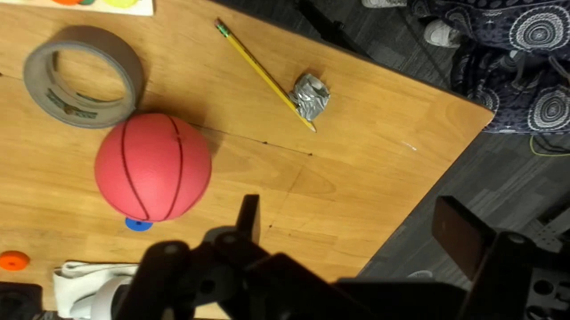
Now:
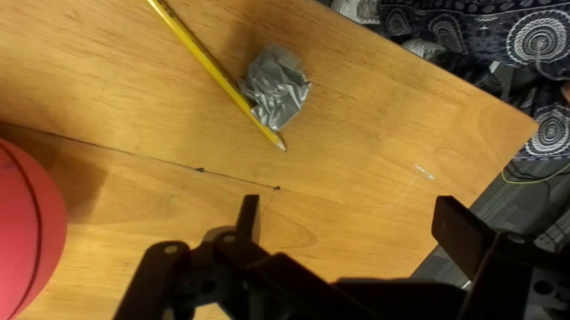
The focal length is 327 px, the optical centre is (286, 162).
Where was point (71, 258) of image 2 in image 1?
hidden
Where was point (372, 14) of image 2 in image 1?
[400, 1]
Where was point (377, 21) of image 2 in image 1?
[405, 4]
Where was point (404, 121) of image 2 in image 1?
[392, 113]
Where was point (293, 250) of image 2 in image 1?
[319, 195]
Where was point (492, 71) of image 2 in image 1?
[511, 53]
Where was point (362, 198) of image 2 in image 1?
[366, 162]
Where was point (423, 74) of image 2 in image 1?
[402, 84]
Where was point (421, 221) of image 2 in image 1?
[410, 179]
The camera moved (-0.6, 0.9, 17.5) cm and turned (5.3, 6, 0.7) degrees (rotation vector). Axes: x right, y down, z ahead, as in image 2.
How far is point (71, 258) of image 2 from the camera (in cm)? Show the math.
Same point in image 1: hidden, so can't triangulate
Depth by eye ≈ 27.3 cm
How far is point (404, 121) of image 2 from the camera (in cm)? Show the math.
Same point in image 1: (392, 113)
Lens distortion: small
Corrected for the turn = (392, 113) rotated by (-5.3, -6, -0.7) degrees = (354, 143)
Shift in x = 354 - 404 = -50 px
Pixels from centre = 354 - 286 = 68 px
Depth = (focal length × move right - pixels from centre × move ahead) / shift = (327 × (-0.6) - 68 × 17.5) / (-50) = (-196.2 - 1190) / (-50) = -1386.2 / (-50) = 27.7 cm
